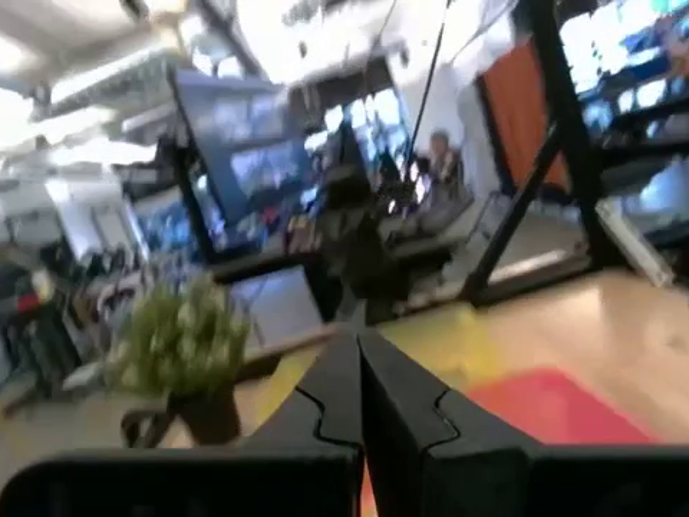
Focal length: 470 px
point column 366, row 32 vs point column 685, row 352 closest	Point column 685, row 352.
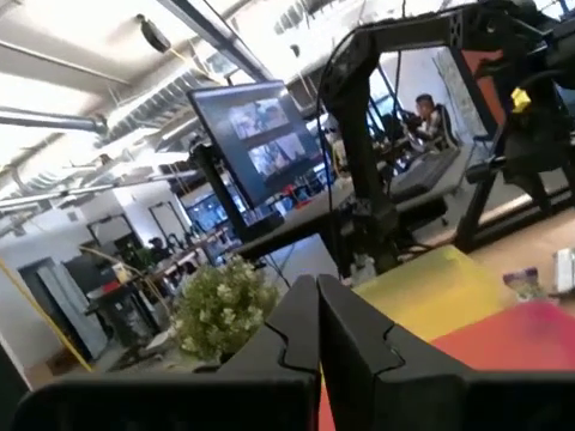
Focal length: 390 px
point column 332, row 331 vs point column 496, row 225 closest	Point column 332, row 331.
